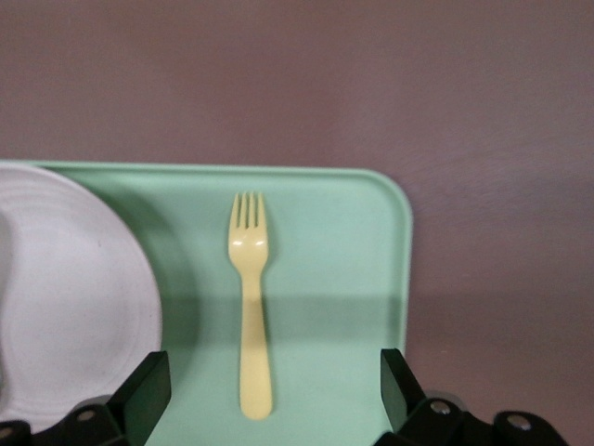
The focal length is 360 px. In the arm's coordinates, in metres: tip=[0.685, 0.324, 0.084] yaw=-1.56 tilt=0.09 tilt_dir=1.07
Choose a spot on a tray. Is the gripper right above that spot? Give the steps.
Tray: at (335, 283)
Where the gripper would land: (291, 303)
Offset right in the picture ≈ 0.030 m
Offset up in the picture ≈ 0.014 m
Picture right, in the arm's axes = (cos(yaw), sin(yaw)) = (cos(-1.56), sin(-1.56)) = (0.011, -1.000)
Picture up, in the arm's axes = (-sin(yaw), cos(yaw)) = (1.000, 0.011)
Move = offset right × picture right + offset up × picture up = 0.030 × (0.011, -1.000) + 0.014 × (1.000, 0.011) = (0.014, -0.030) m
Goal = tip + move = (0.685, 0.324) + (0.014, -0.030) = (0.699, 0.294) m
Distance to move = √(0.014² + (-0.030)²) = 0.033 m
Lined up (within 0.02 m)? 0.033 ≥ 0.02, so no
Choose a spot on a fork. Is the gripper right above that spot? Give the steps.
Fork: at (248, 236)
Where the gripper would land: (291, 303)
Offset right in the picture ≈ -0.026 m
Offset up in the picture ≈ 0.047 m
Picture right, in the arm's axes = (cos(yaw), sin(yaw)) = (cos(-1.56), sin(-1.56)) = (0.011, -1.000)
Picture up, in the arm's axes = (-sin(yaw), cos(yaw)) = (1.000, 0.011)
Move = offset right × picture right + offset up × picture up = -0.026 × (0.011, -1.000) + 0.047 × (1.000, 0.011) = (0.047, 0.027) m
Goal = tip + move = (0.685, 0.324) + (0.047, 0.027) = (0.732, 0.351) m
Distance to move = √(0.047² + 0.027²) = 0.054 m
Lined up (within 0.02 m)? 0.054 ≥ 0.02, so no
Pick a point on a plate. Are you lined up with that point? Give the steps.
Plate: at (81, 302)
Where the gripper would land: (291, 303)
Offset right in the picture ≈ -0.147 m
Offset up in the picture ≈ 0.001 m
Picture right, in the arm's axes = (cos(yaw), sin(yaw)) = (cos(-1.56), sin(-1.56)) = (0.011, -1.000)
Picture up, in the arm's axes = (-sin(yaw), cos(yaw)) = (1.000, 0.011)
Move = offset right × picture right + offset up × picture up = -0.147 × (0.011, -1.000) + 0.001 × (1.000, 0.011) = (-0.001, 0.147) m
Goal = tip + move = (0.685, 0.324) + (-0.001, 0.147) = (0.684, 0.471) m
Distance to move = √((-0.001)² + 0.147²) = 0.147 m
Lined up (within 0.02 m)? 0.147 ≥ 0.02, so no
